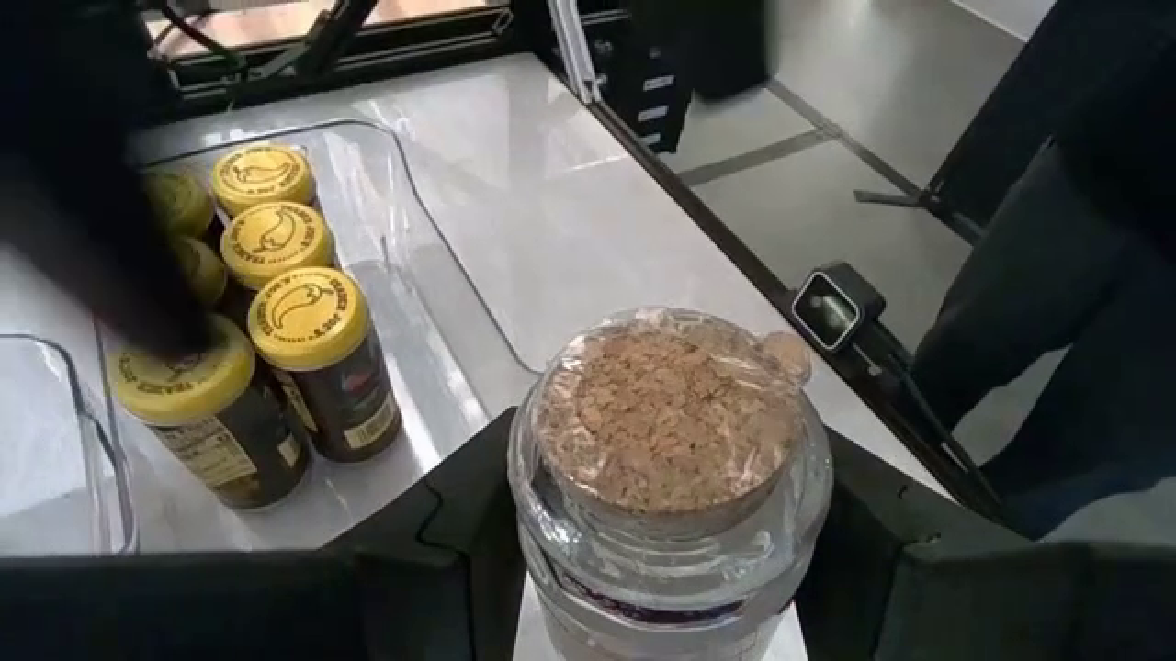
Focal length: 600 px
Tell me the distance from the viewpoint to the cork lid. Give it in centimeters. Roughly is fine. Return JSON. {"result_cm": 7}
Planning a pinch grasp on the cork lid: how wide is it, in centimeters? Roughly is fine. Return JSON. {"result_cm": 3}
